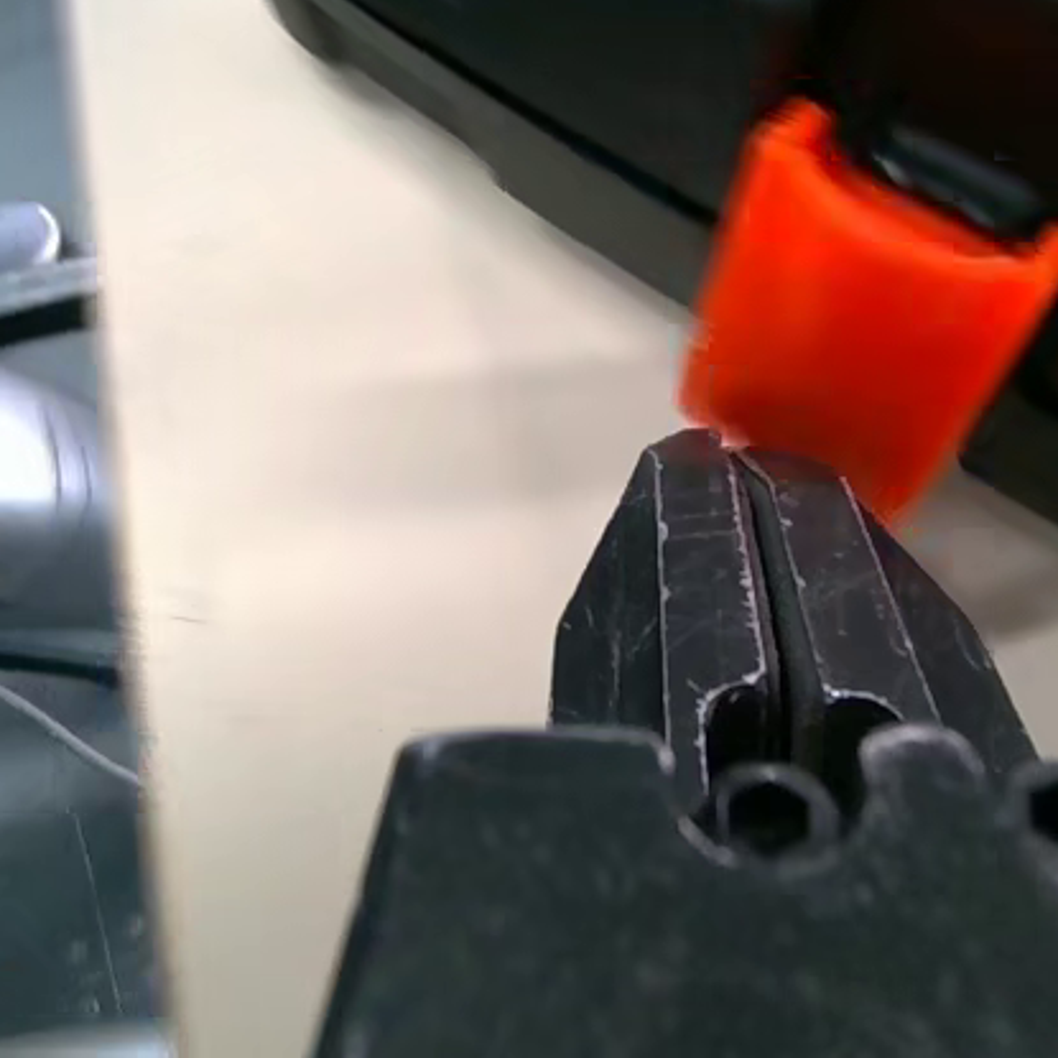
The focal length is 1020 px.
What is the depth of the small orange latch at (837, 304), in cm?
9.4
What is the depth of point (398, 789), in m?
0.052
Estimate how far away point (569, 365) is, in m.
0.139
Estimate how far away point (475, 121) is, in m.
0.139
